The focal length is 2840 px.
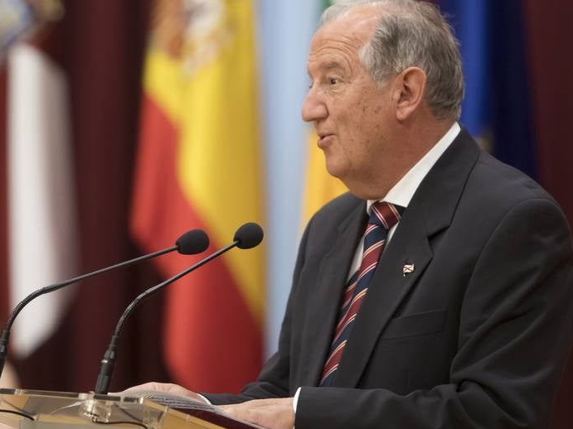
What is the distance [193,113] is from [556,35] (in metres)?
1.56

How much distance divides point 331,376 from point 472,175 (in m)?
0.45

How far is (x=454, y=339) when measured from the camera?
4919 mm

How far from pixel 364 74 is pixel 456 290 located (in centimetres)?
54

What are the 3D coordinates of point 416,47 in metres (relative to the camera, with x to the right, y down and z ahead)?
(0.24, -0.31, 5.26)

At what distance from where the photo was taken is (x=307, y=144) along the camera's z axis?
11168mm

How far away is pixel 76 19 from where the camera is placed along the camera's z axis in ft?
40.2

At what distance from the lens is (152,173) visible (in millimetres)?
11433

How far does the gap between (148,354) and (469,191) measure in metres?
7.14

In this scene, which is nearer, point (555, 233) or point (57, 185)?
point (555, 233)

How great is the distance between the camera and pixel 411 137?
5.30m

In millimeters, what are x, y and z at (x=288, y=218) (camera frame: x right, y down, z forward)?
(7, 15, 11670)

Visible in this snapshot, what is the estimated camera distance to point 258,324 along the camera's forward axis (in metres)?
11.3

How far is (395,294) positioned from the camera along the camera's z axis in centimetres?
502

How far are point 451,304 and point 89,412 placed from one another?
0.88 meters

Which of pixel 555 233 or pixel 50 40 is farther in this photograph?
pixel 50 40

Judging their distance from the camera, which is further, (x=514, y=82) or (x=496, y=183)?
(x=514, y=82)

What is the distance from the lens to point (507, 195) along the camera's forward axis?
4943 mm

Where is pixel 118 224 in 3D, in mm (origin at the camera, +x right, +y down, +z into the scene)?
(-722, 41, 12158)

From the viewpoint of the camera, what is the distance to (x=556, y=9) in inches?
459

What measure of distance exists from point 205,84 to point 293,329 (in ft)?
18.7
